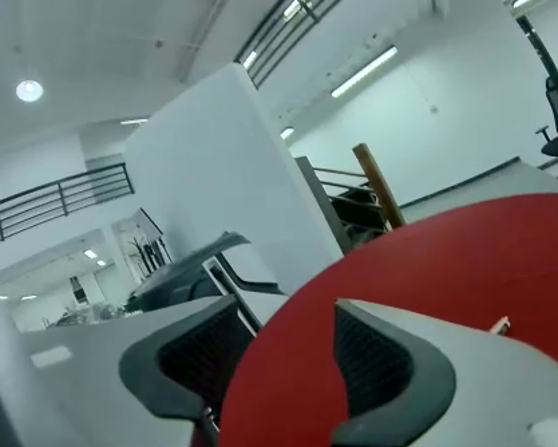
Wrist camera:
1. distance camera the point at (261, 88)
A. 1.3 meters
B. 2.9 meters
B. 2.9 meters
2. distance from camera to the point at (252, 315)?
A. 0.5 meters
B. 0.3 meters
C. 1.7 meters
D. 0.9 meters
D. 0.9 meters
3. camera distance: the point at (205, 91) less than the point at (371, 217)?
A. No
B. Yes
B. Yes
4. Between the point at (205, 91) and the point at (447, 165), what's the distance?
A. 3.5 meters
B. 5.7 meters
A. 3.5 meters
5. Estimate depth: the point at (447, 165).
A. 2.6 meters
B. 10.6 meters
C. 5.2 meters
A. 2.6 meters
